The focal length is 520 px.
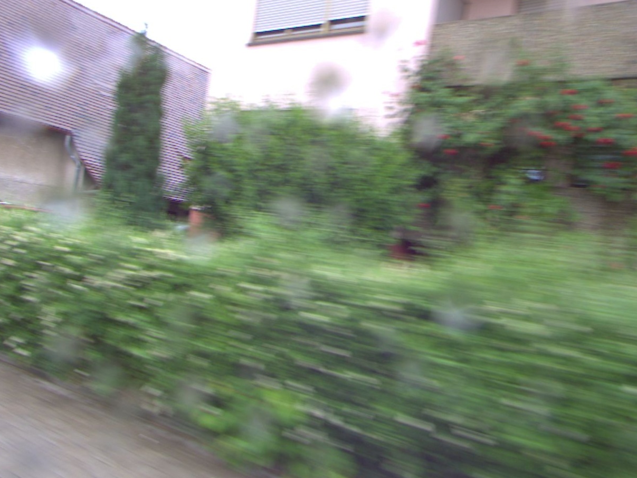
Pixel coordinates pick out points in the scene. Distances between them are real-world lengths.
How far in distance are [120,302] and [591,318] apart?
10.3ft

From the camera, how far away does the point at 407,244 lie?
33.7 ft

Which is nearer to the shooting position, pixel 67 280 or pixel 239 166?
pixel 67 280

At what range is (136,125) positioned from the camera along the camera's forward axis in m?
7.36

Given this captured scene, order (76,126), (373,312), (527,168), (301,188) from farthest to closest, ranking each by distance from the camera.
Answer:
(76,126) > (527,168) > (301,188) > (373,312)

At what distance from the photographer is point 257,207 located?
728 cm

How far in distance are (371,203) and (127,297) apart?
165 inches

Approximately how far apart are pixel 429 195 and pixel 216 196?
3.64 metres

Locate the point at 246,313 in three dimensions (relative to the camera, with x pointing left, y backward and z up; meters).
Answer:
(0.48, -3.48, -0.48)

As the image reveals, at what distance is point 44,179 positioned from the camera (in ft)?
53.0

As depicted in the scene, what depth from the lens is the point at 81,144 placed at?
52.8ft

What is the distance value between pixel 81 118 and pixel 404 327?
16746 mm

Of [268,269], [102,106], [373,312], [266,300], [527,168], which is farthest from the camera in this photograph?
[102,106]

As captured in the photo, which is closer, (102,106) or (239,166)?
(239,166)

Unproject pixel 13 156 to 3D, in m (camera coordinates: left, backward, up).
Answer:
(8.93, -15.30, 2.32)

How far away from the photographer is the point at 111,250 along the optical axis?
4.05 metres

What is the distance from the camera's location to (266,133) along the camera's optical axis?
7818 millimetres

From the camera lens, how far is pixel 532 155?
8.25 m

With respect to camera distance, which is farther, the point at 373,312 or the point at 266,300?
the point at 266,300

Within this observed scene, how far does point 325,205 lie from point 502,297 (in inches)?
204

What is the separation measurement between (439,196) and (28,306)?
6.71 m

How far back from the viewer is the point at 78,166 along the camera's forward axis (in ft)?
52.1

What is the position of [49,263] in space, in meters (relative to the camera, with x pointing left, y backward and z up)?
(2.34, -4.53, -0.21)
